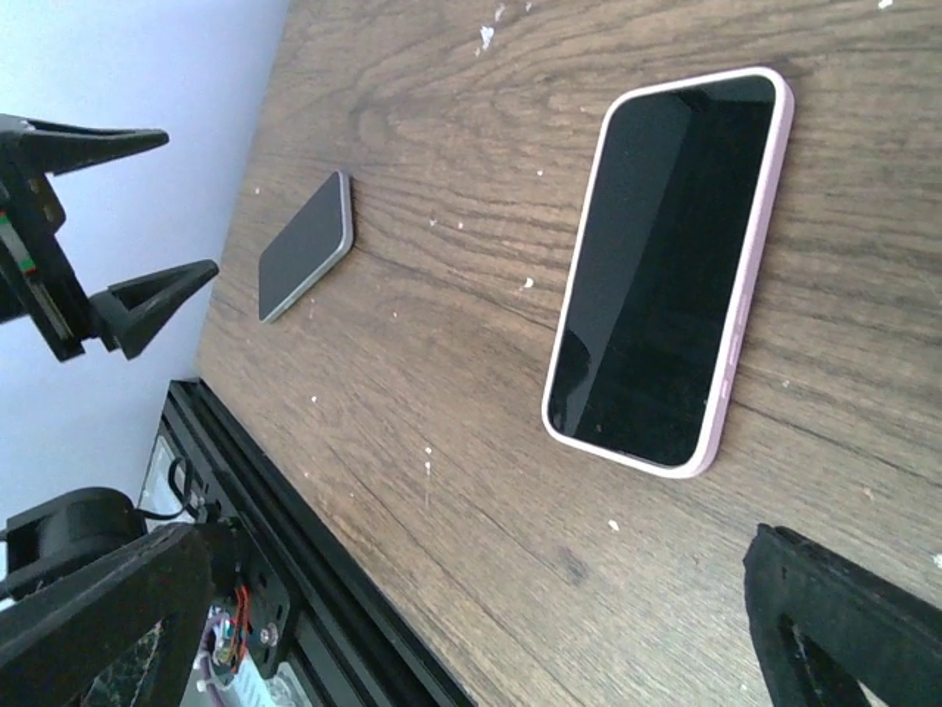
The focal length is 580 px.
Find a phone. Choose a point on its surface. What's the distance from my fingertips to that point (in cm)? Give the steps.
Where the fingertips would meet: at (477, 560), depth ≈ 9.5 cm
Phone: at (692, 150), depth ≈ 21.7 cm
Forward = object depth − fingertip depth = 21.7 − 9.5 = 12.2 cm
Right of the fingertips ≈ 8.4 cm
Down from the fingertips ≈ -11.1 cm
Straight-line distance = √(forward² + right² + down²) = √(12.2² + 8.4² + (-11.1)²) = 18.5 cm
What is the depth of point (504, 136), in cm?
31.4
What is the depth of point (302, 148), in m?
0.505
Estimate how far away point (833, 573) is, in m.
0.073
